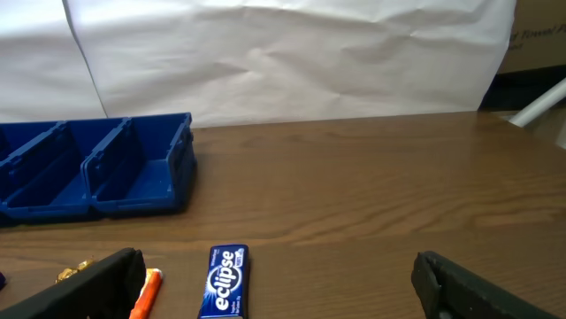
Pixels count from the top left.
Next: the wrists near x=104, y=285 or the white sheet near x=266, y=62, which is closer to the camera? The wrists
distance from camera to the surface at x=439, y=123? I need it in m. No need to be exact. 0.60 m
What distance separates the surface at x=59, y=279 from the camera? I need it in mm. 288 mm
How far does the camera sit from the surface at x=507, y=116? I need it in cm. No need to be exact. 76 cm
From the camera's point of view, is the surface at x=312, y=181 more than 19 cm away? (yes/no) Yes
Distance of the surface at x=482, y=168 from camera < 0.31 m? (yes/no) No
